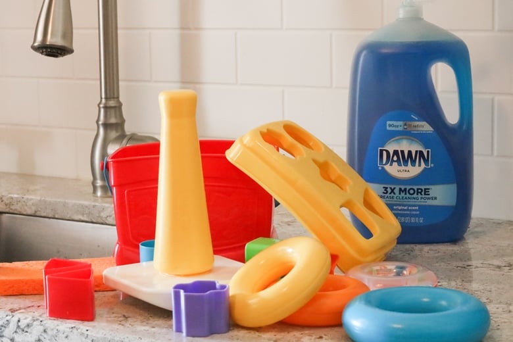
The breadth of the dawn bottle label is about 0.1 m.
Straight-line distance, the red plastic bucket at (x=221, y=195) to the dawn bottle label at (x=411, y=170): 0.2 m.
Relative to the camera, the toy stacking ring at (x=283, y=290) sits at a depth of 1.1 m.
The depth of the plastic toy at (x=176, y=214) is 1.2 m.
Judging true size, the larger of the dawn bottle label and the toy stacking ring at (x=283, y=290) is the dawn bottle label.
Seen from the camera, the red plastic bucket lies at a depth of 1.3 m.
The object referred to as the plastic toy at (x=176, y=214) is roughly 0.2 m long.
